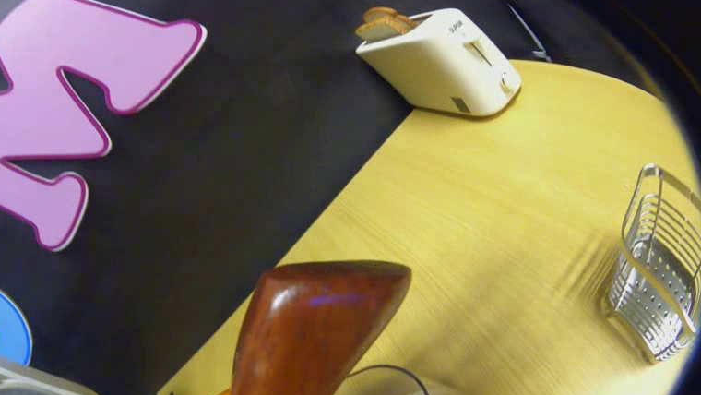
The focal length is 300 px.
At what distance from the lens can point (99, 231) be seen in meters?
0.268

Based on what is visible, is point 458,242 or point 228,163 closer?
point 458,242

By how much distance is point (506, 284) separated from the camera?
23.4 cm

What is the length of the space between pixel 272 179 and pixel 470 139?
11.24 inches

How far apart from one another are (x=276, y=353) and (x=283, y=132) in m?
0.373

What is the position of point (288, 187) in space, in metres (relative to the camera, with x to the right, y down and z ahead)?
(-0.090, -0.017, 0.431)

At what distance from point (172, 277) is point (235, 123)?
27.0cm

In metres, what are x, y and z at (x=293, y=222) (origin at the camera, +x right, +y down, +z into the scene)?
(-0.089, 0.045, 0.463)

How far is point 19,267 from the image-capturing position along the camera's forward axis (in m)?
0.189

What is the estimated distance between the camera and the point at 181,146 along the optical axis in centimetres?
31.1

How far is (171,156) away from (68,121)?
0.454 ft

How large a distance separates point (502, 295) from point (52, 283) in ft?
1.747

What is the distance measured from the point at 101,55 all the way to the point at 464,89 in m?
0.414

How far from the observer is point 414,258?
12.73 inches

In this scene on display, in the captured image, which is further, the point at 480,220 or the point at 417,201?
the point at 417,201

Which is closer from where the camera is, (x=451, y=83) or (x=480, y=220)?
(x=480, y=220)

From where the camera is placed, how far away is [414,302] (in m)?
0.283

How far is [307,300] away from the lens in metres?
0.059

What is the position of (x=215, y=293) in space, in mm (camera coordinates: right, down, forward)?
(-218, 175, 424)

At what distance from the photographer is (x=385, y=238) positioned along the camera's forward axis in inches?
14.69

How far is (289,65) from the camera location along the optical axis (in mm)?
364
